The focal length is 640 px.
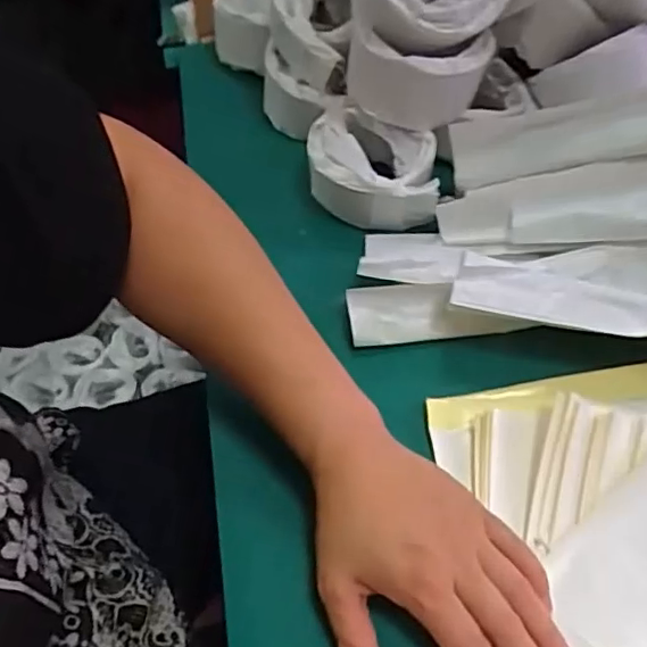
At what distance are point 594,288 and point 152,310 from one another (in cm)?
26.9

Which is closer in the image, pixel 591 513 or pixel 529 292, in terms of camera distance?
pixel 591 513

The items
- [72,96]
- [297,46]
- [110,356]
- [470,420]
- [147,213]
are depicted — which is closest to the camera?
[147,213]

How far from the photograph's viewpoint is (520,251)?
0.439 metres

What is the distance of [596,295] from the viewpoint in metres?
0.399

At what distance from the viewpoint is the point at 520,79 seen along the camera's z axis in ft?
1.707

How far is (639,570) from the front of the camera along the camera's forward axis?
0.344m

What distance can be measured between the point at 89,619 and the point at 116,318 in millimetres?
924

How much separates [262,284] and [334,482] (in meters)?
0.114

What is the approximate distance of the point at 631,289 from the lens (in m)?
0.403

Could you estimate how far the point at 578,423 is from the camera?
0.377m

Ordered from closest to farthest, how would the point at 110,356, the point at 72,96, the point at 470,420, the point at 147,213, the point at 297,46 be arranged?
1. the point at 147,213
2. the point at 470,420
3. the point at 297,46
4. the point at 72,96
5. the point at 110,356

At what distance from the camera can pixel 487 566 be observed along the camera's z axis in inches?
12.42

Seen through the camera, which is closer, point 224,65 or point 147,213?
point 147,213

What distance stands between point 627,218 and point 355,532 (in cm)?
27.3

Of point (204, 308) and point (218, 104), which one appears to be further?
point (218, 104)

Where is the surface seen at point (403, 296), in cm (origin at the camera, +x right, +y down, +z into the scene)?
(5.2, -1.8, 42.3)

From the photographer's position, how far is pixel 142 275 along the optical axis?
0.356m

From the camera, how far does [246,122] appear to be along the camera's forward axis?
62.4 centimetres

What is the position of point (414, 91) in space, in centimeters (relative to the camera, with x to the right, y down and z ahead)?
(6.5, -16.6, 46.9)

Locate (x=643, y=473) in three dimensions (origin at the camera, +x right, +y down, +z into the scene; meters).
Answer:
(0.183, 0.086, 0.364)

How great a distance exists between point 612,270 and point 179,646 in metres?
0.373

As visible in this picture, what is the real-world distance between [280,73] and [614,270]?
306 millimetres
